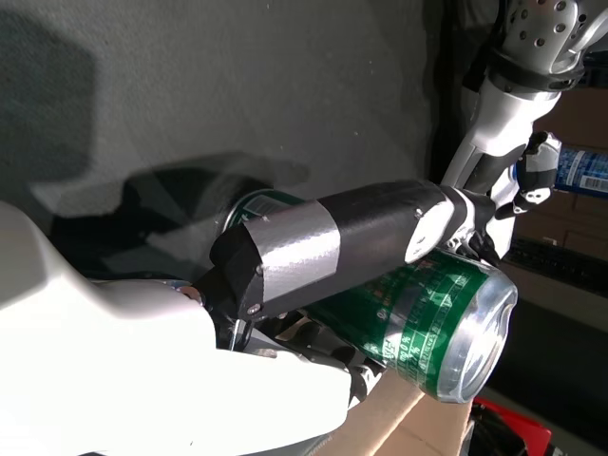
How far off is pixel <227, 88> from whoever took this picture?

About 17.3 centimeters

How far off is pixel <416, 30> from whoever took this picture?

About 26.4 centimeters

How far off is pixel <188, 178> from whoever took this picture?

About 17.2 centimeters

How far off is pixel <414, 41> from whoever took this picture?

About 26.5 centimeters

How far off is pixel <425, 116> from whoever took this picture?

About 30.6 centimeters

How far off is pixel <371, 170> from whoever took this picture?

About 27.4 centimeters

